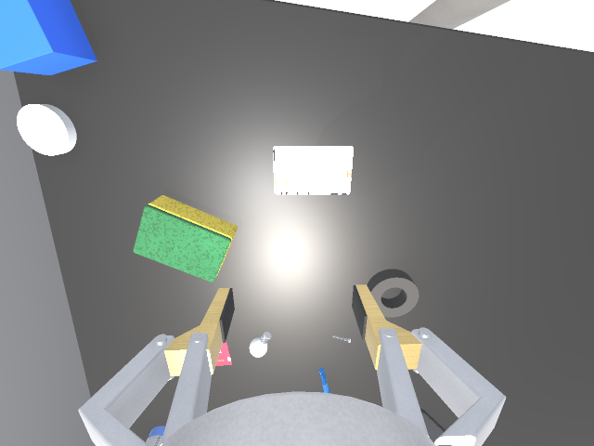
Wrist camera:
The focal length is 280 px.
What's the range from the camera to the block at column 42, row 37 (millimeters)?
roughly 216 millimeters
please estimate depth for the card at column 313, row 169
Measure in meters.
roughly 0.304 meters
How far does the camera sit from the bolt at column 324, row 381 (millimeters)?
roughly 422 millimeters
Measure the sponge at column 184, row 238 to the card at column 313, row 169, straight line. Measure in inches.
roughly 6.2 inches
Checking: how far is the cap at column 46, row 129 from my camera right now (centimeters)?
roughly 28.2 centimeters
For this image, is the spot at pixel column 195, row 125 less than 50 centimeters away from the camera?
yes
